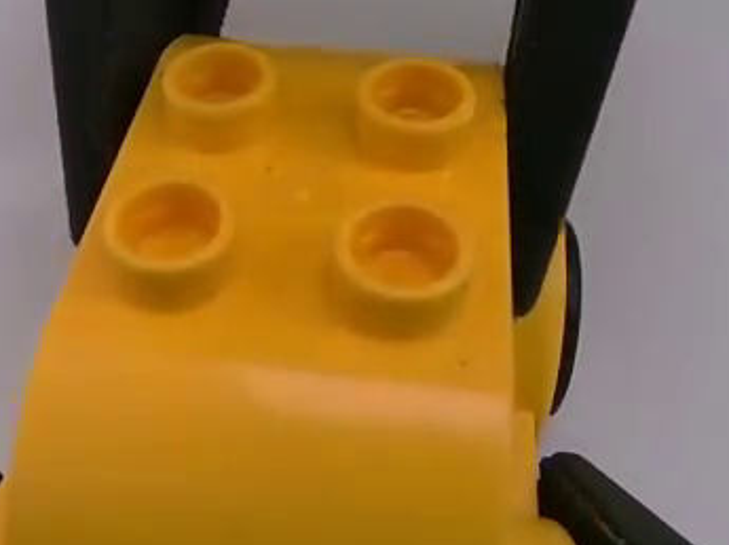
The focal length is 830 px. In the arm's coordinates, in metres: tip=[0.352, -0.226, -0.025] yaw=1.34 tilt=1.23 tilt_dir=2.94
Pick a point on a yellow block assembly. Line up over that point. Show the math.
Yellow block assembly: pixel (254, 529)
Going straight down, the gripper lands at: (275, 507)
Error right in the image ≈ 0.002 m
Error up in the image ≈ -0.018 m
Image right, in the arm's axes = (cos(yaw), sin(yaw)) = (cos(1.34), sin(1.34)) = (0.229, 0.973)
Image up, in the arm's axes = (-sin(yaw), cos(yaw)) = (-0.973, 0.229)
Move = error right * image right + error up * image up = 0.002 * (0.229, 0.973) + (-0.018) * (-0.973, 0.229) = (0.018, -0.002) m
New position = tip + move = (0.352, -0.226) + (0.018, -0.002) = (0.370, -0.228) m
Length of the move = sqrt(0.018^2 + (-0.002)^2) = 0.018 m
Lined up before the move (within 0.02 m)? 0.018 < 0.02, so yes
